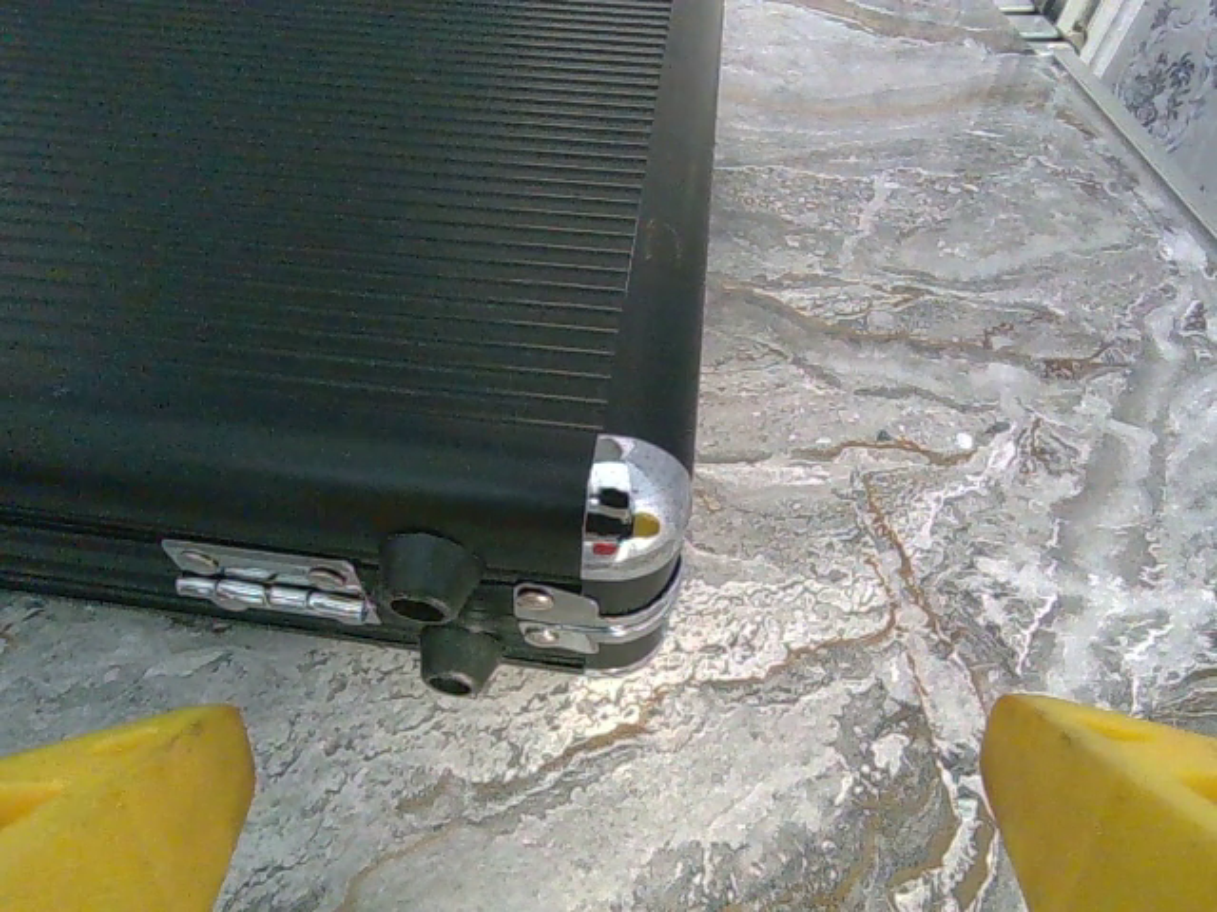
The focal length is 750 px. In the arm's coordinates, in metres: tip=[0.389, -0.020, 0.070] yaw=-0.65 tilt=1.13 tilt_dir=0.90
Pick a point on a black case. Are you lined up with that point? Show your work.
Black case: pixel (343, 228)
Where the gripper would land, going straight down: (609, 833)
Offset right in the picture ≈ -0.047 m
Offset up in the picture ≈ 0.078 m
Picture right, in the arm's axes = (cos(yaw), sin(yaw)) = (cos(-0.65), sin(-0.65)) = (0.796, -0.605)
Picture up, in the arm's axes = (-sin(yaw), cos(yaw)) = (0.605, 0.796)
Move = offset right × picture right + offset up × picture up = -0.047 × (0.796, -0.605) + 0.078 × (0.605, 0.796) = (0.010, 0.091) m
New position = tip + move = (0.389, -0.020) + (0.010, 0.091) = (0.399, 0.071) m
Distance to move = √(0.010² + 0.091²) = 0.092 m
Lined up (within 0.02 m)? 0.092 ≥ 0.02, so no
